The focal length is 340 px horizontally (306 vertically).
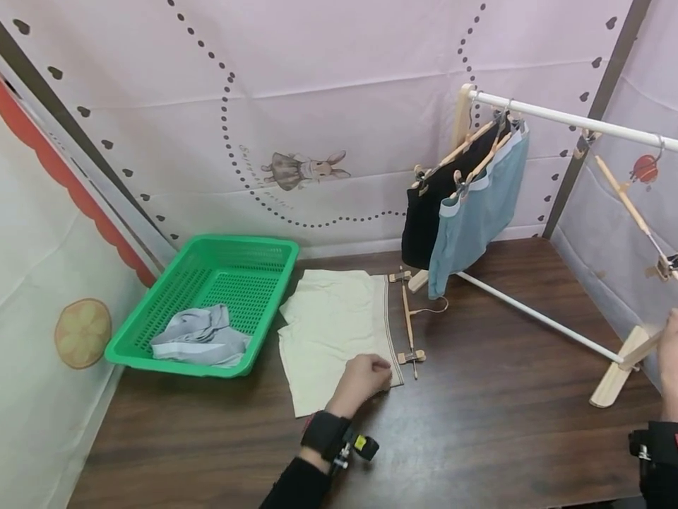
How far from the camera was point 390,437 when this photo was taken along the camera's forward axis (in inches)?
22.49

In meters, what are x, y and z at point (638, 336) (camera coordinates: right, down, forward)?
(0.573, 0.176, 0.605)

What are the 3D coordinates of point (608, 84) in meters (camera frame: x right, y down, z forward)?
(0.492, -0.347, 0.583)

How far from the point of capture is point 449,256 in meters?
0.542

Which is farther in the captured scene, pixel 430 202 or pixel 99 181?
pixel 99 181

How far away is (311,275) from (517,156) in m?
0.520

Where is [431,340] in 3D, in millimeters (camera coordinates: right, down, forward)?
(189, 195, 686)

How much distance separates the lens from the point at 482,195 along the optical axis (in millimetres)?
539

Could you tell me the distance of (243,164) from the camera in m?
0.690

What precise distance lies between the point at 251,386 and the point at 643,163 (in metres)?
0.827

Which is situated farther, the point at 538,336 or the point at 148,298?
the point at 148,298

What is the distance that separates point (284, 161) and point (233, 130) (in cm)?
10.4

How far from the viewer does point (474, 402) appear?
59.3cm

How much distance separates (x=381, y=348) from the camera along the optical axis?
2.209 ft

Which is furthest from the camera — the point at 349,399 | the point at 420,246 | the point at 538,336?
the point at 538,336

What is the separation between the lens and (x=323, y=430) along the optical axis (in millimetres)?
475

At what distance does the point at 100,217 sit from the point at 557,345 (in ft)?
3.065

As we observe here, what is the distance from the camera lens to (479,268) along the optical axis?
82.4 cm

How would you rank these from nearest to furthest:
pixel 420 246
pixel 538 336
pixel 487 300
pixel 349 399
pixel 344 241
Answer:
pixel 349 399, pixel 420 246, pixel 538 336, pixel 487 300, pixel 344 241

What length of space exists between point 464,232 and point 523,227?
39.5 centimetres

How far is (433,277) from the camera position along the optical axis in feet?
1.872

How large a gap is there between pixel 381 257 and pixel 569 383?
1.624 ft

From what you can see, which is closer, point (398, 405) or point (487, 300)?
point (398, 405)
